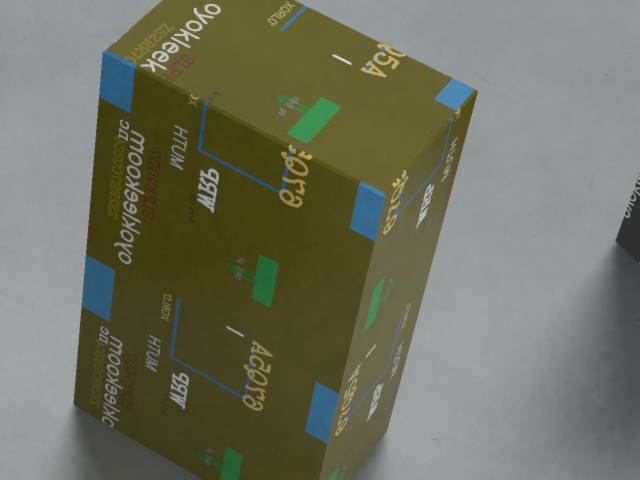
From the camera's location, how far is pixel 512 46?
0.866m

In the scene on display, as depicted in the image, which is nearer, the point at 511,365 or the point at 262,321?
the point at 262,321

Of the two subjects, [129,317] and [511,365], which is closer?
[129,317]

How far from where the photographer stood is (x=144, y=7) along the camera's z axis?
2.783 ft

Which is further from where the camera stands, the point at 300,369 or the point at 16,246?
the point at 16,246

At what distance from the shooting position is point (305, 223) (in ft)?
1.882

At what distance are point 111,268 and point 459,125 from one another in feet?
0.414

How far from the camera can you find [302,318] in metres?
0.599

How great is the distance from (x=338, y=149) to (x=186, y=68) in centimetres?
5.3

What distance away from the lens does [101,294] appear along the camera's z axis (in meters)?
0.645

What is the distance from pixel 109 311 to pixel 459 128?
138mm

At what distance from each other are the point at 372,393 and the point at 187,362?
6.3 cm

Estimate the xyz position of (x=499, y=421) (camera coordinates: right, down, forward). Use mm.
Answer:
(65, 66, 716)

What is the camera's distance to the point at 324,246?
22.64 inches

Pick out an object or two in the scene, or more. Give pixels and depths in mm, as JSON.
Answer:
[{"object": "box", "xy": [260, 235], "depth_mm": 587}]

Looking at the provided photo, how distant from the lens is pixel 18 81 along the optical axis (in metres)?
0.805

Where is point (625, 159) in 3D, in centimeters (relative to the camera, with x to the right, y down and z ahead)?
(12.8, -3.4, 82.5)

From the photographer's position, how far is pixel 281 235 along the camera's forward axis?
58.2cm
